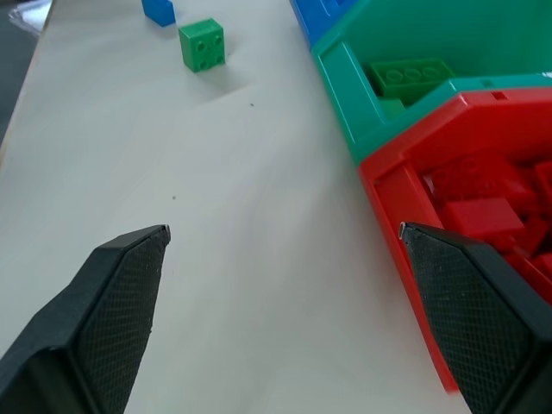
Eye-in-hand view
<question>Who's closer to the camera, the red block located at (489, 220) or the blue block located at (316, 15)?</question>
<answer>Looking at the red block located at (489, 220) and the blue block located at (316, 15), what sits nearer the lens is the red block.</answer>
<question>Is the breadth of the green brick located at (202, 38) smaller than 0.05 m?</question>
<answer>yes</answer>
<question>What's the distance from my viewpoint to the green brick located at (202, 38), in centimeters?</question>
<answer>The green brick located at (202, 38) sits 27.2 cm from the camera.</answer>
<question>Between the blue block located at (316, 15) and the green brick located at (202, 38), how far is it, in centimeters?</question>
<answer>The Euclidean distance from the green brick located at (202, 38) to the blue block located at (316, 15) measures 9.6 cm.</answer>
